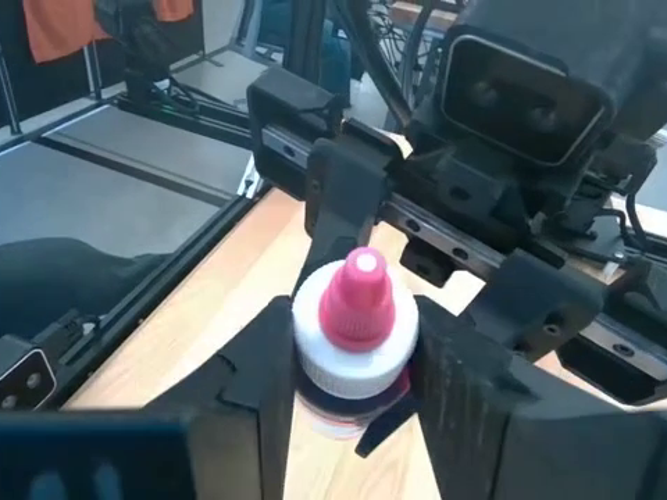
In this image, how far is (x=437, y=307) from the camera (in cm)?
10.0

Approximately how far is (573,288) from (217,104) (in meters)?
0.595

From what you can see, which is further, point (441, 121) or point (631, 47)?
point (441, 121)

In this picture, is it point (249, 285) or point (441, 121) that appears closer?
point (441, 121)

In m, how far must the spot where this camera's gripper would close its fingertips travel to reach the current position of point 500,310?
0.068

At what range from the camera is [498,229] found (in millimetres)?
164

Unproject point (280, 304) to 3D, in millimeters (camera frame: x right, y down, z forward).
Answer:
(-12, 12, 99)

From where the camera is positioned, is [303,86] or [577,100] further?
[303,86]

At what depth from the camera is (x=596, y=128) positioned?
127 mm

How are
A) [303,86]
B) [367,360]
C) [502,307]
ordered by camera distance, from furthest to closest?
[303,86] → [502,307] → [367,360]

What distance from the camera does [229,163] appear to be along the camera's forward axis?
2.010 meters

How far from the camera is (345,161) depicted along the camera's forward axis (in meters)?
0.157

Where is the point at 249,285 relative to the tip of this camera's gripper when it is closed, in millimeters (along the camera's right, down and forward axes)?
(-84, 15, 312)

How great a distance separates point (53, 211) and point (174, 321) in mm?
1485

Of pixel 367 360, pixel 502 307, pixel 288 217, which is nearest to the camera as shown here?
pixel 367 360

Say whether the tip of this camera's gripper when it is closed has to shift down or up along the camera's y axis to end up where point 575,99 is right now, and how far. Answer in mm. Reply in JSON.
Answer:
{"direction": "up", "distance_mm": 58}

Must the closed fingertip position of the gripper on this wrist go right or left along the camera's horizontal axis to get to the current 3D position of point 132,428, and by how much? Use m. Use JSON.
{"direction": "left", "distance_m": 0.020}

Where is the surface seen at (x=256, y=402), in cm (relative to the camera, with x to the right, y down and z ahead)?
(-1.0, 2.0, 6.0)

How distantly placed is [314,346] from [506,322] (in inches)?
3.40

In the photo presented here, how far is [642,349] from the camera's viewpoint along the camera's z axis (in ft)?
0.499

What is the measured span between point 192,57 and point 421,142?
2.937 m

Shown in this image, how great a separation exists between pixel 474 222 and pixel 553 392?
106 mm

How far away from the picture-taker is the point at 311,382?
0.329 ft

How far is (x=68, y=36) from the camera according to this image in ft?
6.645

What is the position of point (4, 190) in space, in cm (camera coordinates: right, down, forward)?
(-122.5, -22.0, 160.6)

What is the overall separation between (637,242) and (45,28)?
2.328m

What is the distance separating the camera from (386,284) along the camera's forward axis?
0.279ft
